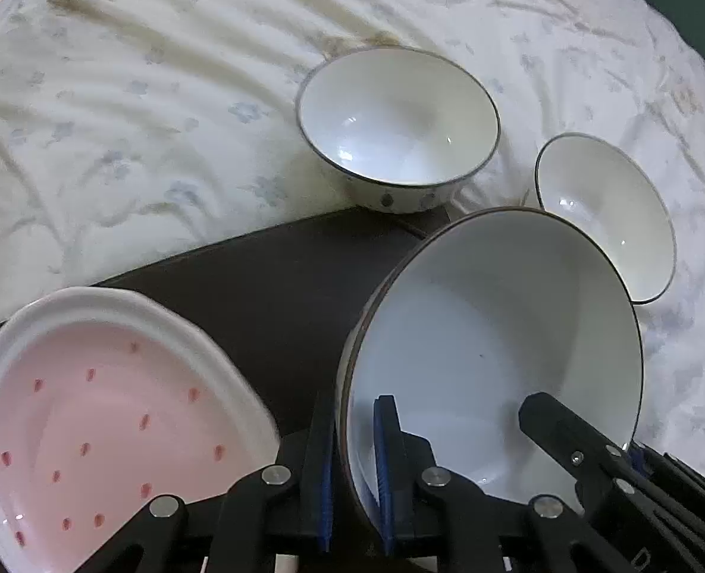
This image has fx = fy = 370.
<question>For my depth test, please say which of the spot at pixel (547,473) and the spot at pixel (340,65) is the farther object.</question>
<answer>spot at pixel (340,65)</answer>
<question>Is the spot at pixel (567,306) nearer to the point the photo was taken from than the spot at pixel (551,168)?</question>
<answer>yes</answer>
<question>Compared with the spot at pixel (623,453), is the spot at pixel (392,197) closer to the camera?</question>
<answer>no</answer>
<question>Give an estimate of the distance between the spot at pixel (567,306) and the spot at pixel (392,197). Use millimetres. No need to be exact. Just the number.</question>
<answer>99</answer>
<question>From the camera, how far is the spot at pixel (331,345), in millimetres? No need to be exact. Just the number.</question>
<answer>195</answer>
